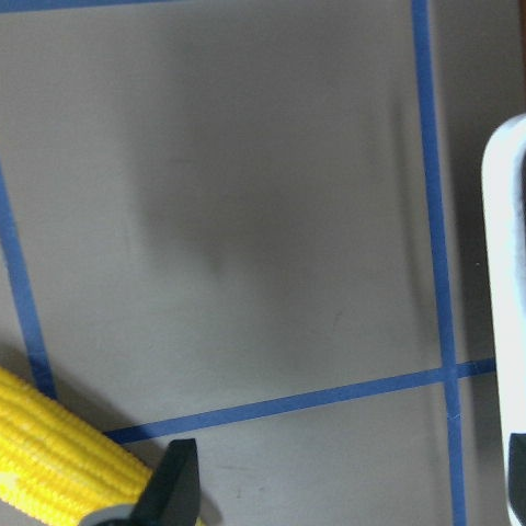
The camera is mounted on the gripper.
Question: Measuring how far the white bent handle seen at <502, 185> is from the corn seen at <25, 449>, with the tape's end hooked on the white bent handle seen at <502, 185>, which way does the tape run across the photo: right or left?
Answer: left

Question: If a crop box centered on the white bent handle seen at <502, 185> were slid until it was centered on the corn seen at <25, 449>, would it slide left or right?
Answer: left

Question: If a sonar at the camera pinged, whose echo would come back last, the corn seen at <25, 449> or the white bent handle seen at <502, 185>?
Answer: the corn

